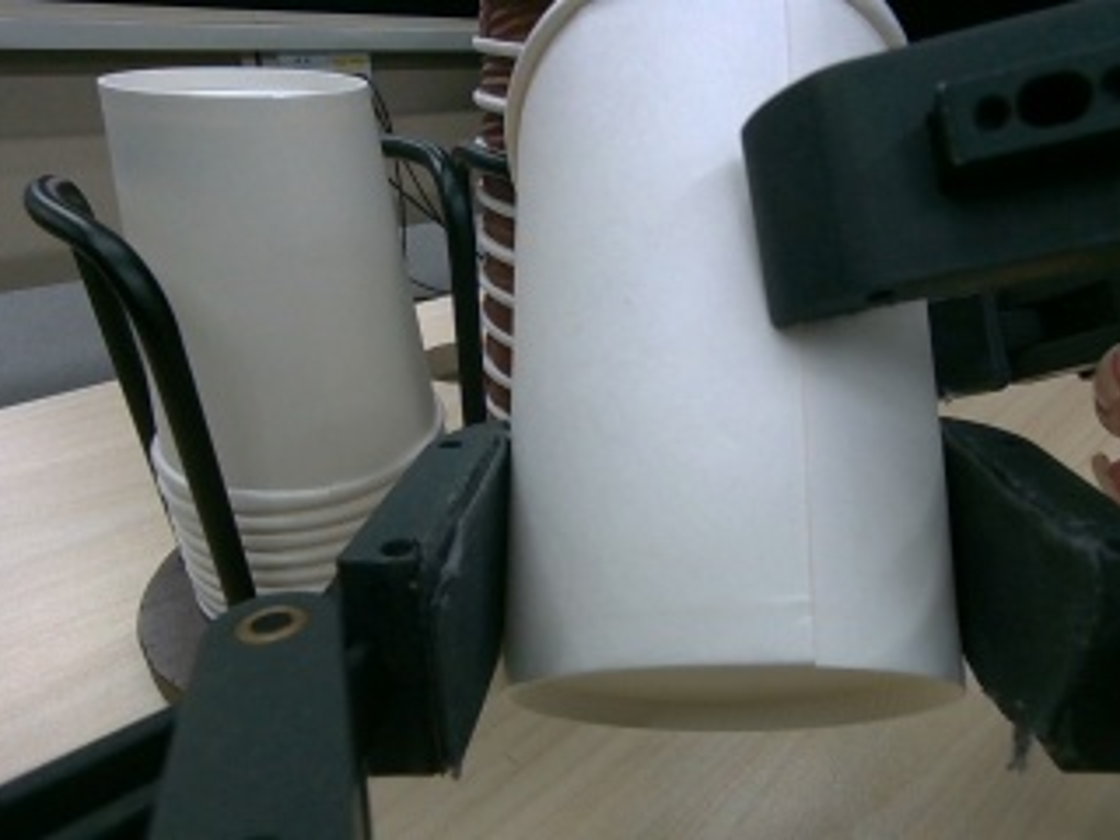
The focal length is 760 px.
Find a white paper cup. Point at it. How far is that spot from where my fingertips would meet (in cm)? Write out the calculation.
Where the fingertips would meet: at (725, 471), depth ≈ 11.4 cm
White paper cup: at (729, 600), depth ≈ 7.3 cm
Ahead = object depth − fingertip depth = 7.3 − 11.4 = -4.1 cm
Right of the fingertips ≈ -0.3 cm
Down from the fingertips ≈ 1.0 cm
Distance = √(ahead² + right² + down²) = √((-4.1)² + (-0.3)² + 1.0²) = 4.2 cm
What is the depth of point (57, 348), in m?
1.760
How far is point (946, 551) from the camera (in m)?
0.085
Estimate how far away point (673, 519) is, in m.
0.075
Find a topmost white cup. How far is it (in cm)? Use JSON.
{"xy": [246, 159], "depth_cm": 15.3}
